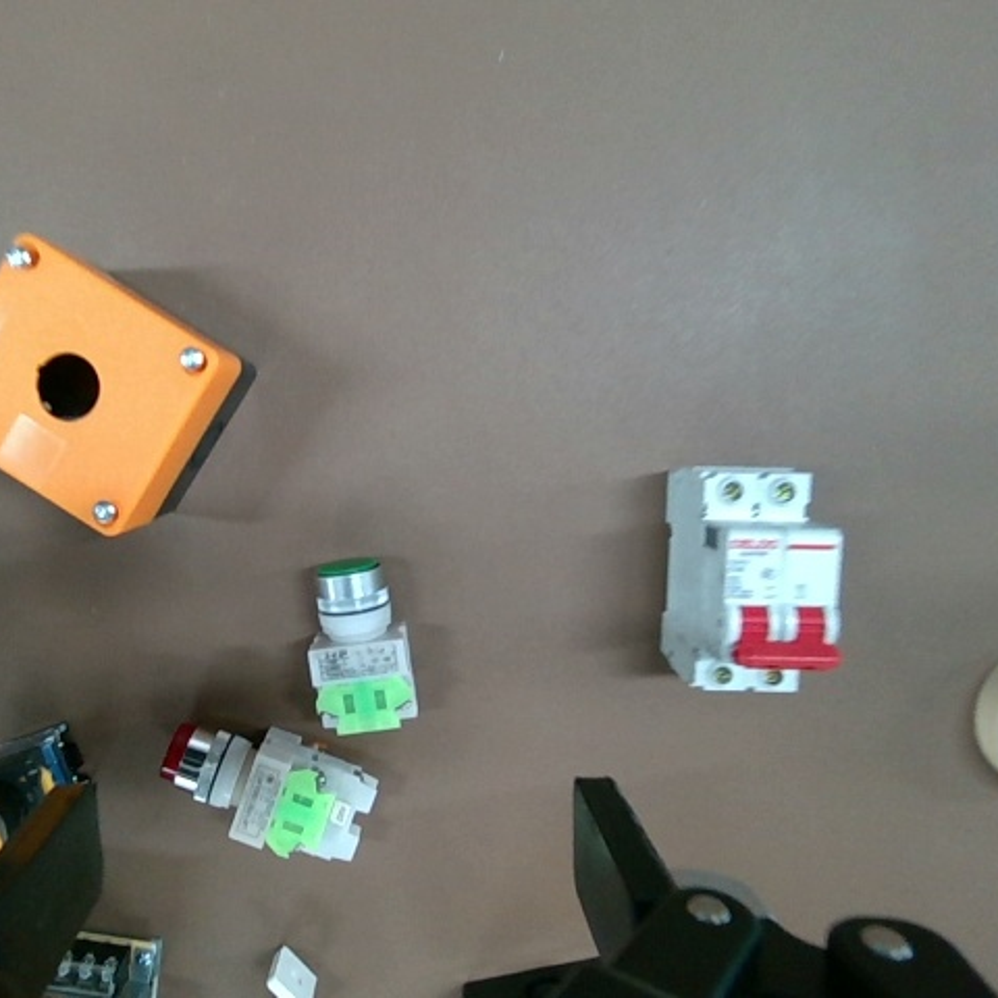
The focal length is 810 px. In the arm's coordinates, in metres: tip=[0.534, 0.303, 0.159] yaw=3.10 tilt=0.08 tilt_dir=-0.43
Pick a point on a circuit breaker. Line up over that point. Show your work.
Circuit breaker: at (749, 581)
Where the gripper would land: (385, 627)
Gap right in the image ≈ 0.120 m
Gap up in the image ≈ 0.024 m
Image right, in the arm's axes = (cos(yaw), sin(yaw)) = (cos(3.10), sin(3.10)) = (-0.999, 0.042)
Image up, in the arm's axes = (-sin(yaw), cos(yaw)) = (-0.042, -0.999)
Move = gap right × image right + gap up × image up = 0.120 × (-0.999, 0.042) + 0.024 × (-0.042, -0.999) = (-0.121, -0.019) m
Target = tip + move = (0.534, 0.303) + (-0.121, -0.019) = (0.413, 0.284) m
Distance to move = √((-0.121)² + (-0.019)²) = 0.122 m
Lined up to begin with (within 0.02 m)? 0.122 ≥ 0.02, so no
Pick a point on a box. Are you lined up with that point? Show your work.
Box: at (80, 381)
Where the gripper would land: (385, 627)
Gap right in the image ≈ -0.101 m
Gap up in the image ≈ 0.093 m
Image right, in the arm's axes = (cos(yaw), sin(yaw)) = (cos(3.10), sin(3.10)) = (-0.999, 0.042)
Image up, in the arm's axes = (-sin(yaw), cos(yaw)) = (-0.042, -0.999)
Move = gap right × image right + gap up × image up = -0.101 × (-0.999, 0.042) + 0.093 × (-0.042, -0.999) = (0.097, -0.097) m
Target = tip + move = (0.534, 0.303) + (0.097, -0.097) = (0.631, 0.206) m
Distance to move = √(0.097² + (-0.097)²) = 0.137 m
Lined up (within 0.02 m)? 0.137 ≥ 0.02, so no
